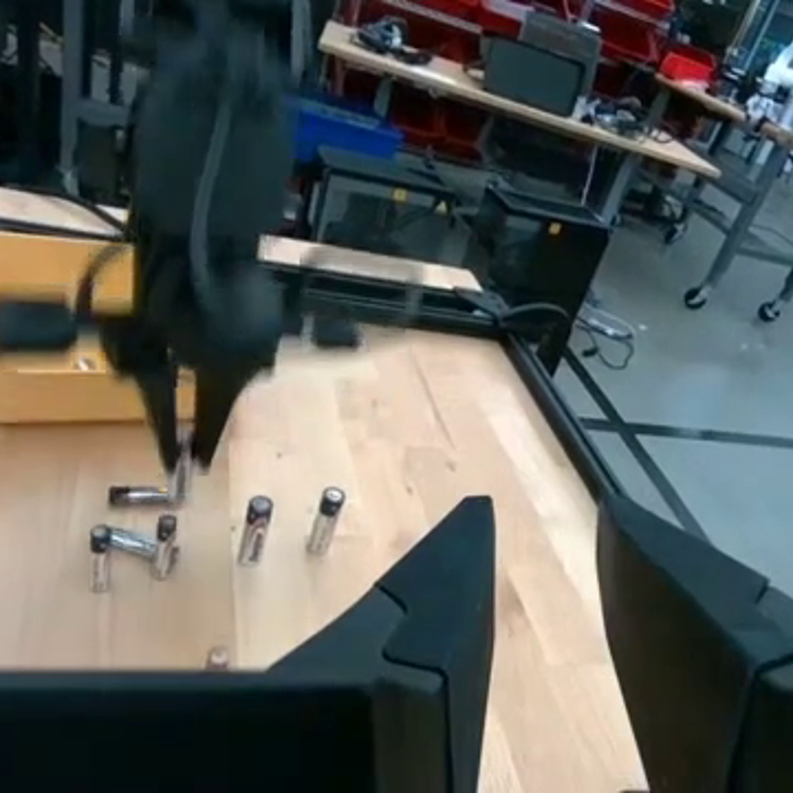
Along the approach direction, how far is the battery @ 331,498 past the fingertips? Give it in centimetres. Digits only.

29.4

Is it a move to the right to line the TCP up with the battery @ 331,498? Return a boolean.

False

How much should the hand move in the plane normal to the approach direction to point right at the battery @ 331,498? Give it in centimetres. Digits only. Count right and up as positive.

(-10.3, -15.5)

